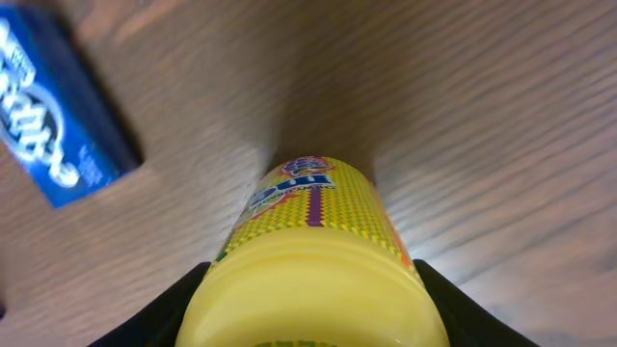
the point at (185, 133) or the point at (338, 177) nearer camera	the point at (338, 177)
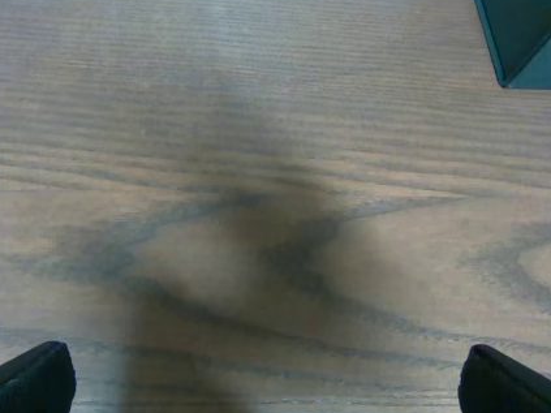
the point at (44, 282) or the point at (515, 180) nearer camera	the point at (44, 282)
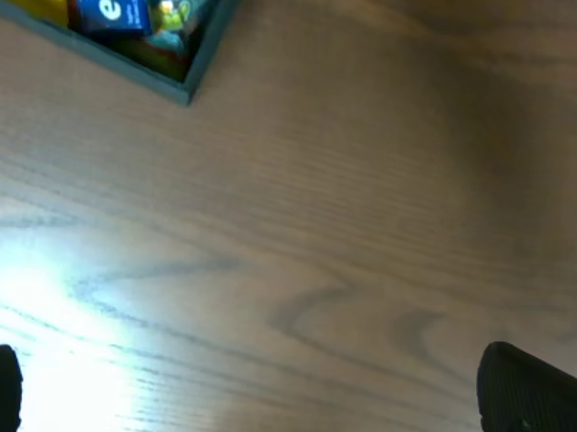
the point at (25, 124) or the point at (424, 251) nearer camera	the point at (25, 124)
